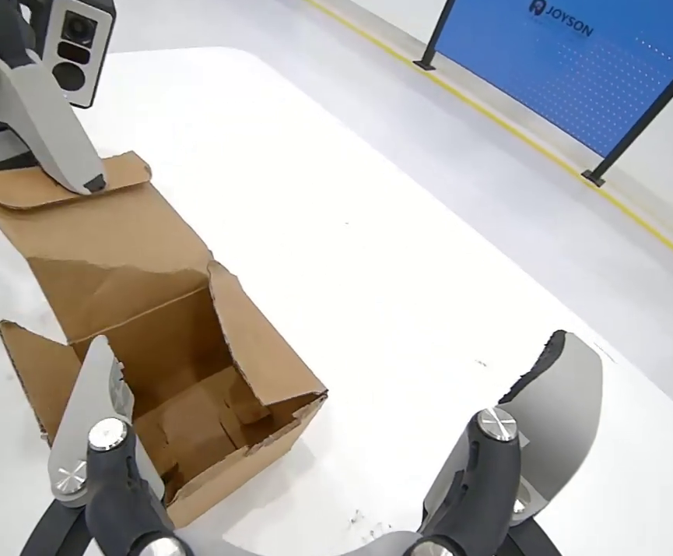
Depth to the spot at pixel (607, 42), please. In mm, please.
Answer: ~2062 mm
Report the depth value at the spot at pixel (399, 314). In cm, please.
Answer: ~31.8 cm
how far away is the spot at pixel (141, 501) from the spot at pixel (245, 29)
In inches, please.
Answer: ~116.7 in
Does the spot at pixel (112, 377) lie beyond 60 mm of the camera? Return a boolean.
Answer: true
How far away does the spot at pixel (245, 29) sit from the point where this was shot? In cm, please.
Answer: ~248.4 cm
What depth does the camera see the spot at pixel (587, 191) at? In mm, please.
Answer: ~2210 mm
